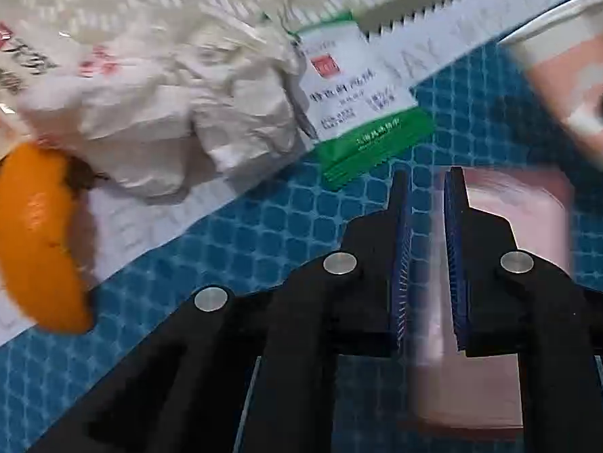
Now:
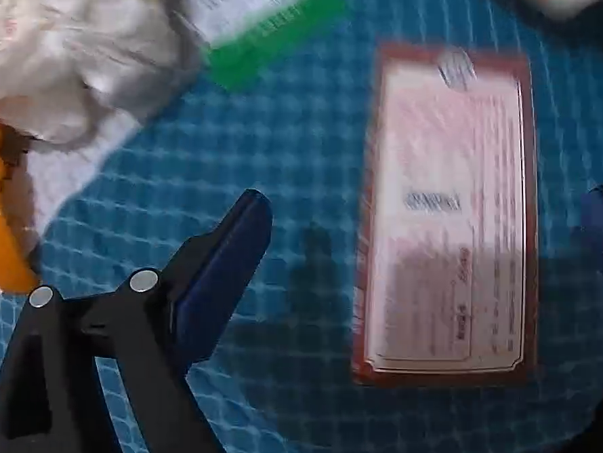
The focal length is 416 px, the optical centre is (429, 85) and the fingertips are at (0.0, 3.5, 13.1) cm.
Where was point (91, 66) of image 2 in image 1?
[220, 137]
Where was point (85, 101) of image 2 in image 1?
[187, 163]
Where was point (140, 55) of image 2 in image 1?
[269, 139]
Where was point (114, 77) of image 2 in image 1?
[240, 154]
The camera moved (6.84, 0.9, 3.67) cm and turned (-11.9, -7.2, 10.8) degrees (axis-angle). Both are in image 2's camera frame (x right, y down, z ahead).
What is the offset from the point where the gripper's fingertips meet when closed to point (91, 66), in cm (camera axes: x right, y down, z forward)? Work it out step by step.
In image 1: (220, 137)
Lens distortion: too large to triangulate
Estimated depth ≈ 11.9 cm
Right of the camera ≈ -12.8 cm
Down from the camera ≈ -0.7 cm
Offset = (right, down, depth) - fingertips = (-12.8, -0.7, 11.9) - (0.0, 3.5, 13.1) = (-12.8, -4.2, -1.2) cm
Between the fingers? no
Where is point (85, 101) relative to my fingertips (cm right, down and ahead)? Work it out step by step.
In image 1: (187, 163)
Lens distortion: too large to triangulate
Estimated depth ≈ 14.4 cm
Right of the camera ≈ -15.9 cm
Down from the camera ≈ 0.8 cm
Offset = (right, down, depth) - fingertips = (-15.9, 0.8, 14.4) - (0.0, 3.5, 13.1) = (-15.9, -2.7, 1.3) cm
Between the fingers? no
